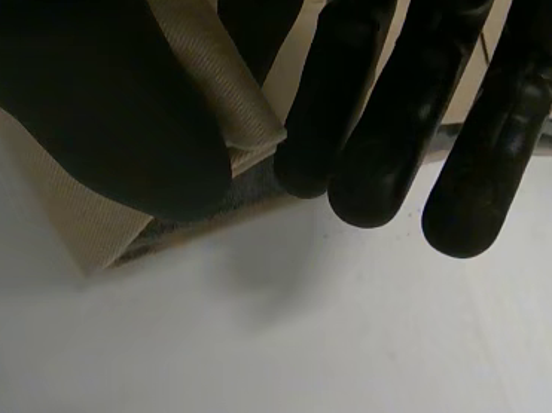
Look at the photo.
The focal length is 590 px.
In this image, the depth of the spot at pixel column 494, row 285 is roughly 23.5 cm.
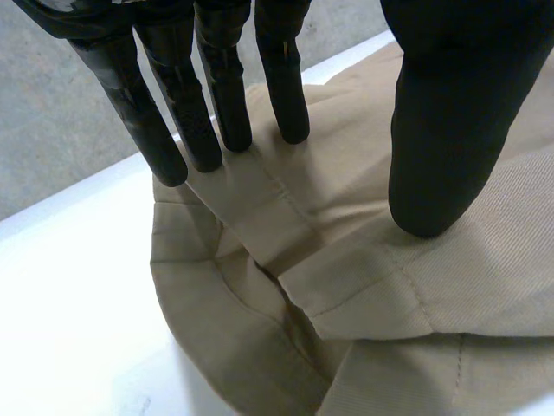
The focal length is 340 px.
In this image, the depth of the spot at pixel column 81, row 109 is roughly 58.0 cm.
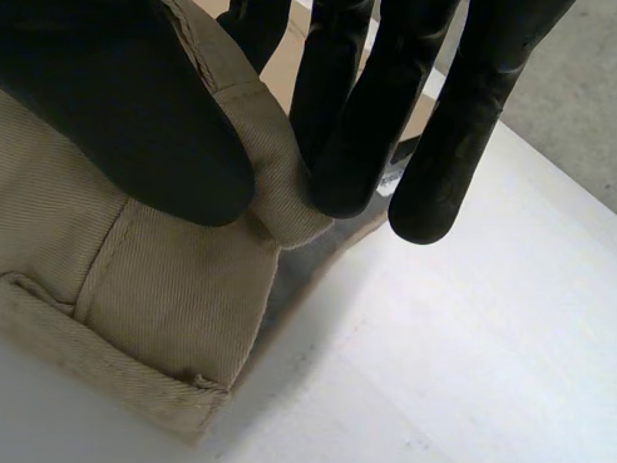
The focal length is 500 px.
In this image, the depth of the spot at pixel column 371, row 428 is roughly 16.9 cm.
